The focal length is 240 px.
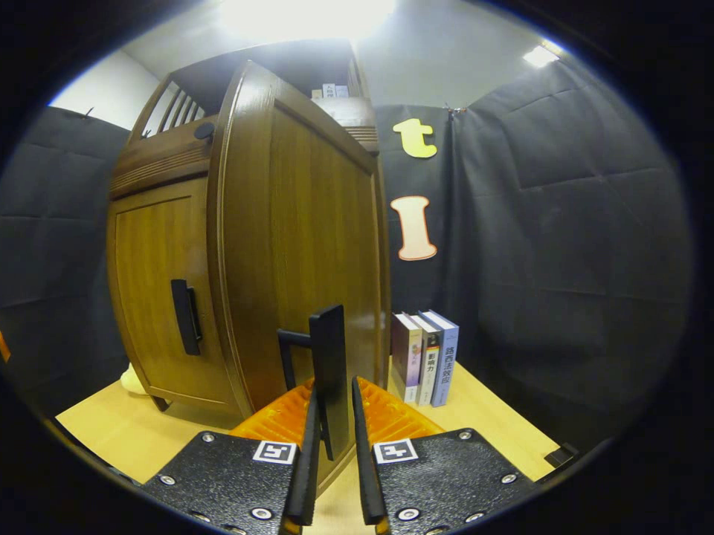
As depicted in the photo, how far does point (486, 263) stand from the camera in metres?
0.817

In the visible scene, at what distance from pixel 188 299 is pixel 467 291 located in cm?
96.3

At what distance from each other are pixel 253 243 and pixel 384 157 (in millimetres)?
1088

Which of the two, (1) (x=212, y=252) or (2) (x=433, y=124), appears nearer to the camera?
(1) (x=212, y=252)

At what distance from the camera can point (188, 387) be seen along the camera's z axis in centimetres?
34.9

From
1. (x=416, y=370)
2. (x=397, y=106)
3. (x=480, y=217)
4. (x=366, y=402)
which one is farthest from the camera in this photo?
(x=397, y=106)

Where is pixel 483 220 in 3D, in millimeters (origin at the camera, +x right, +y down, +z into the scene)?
(501, -211, 826)

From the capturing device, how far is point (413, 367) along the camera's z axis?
0.531m

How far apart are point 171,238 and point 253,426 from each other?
0.402 metres

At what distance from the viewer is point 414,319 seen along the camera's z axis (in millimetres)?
609

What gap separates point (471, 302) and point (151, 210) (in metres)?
1.079

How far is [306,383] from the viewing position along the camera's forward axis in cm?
12.9

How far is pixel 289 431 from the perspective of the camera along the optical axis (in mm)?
77

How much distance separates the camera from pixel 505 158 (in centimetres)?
69.5

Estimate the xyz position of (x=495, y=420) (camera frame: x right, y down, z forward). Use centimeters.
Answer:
(33.1, 39.0, 36.7)

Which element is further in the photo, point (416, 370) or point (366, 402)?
point (416, 370)

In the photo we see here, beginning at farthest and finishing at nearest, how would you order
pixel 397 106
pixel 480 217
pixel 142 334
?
pixel 397 106 → pixel 480 217 → pixel 142 334

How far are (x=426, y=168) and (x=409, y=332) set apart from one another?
2.891 feet

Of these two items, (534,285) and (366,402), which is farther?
(534,285)

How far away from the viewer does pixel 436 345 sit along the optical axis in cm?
49.0

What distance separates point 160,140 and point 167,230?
0.248 metres

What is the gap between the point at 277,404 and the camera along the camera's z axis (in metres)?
0.100

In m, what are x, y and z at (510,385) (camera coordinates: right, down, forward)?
(0.591, 0.490, 0.653)
